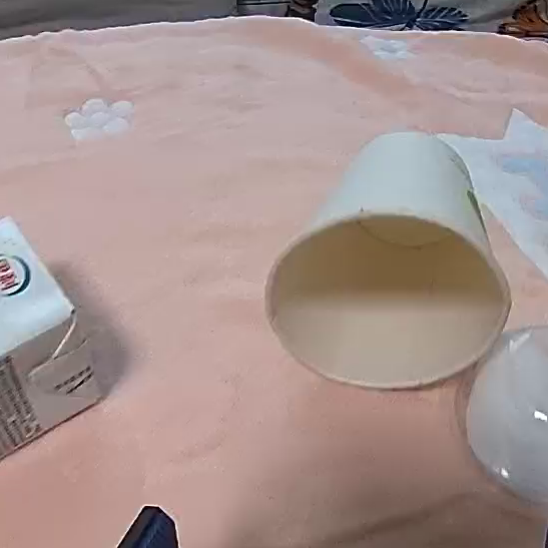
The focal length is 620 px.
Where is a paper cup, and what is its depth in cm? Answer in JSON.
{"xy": [406, 223], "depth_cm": 17.1}
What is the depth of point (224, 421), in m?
0.196
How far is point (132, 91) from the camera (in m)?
0.323
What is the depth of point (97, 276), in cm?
22.9
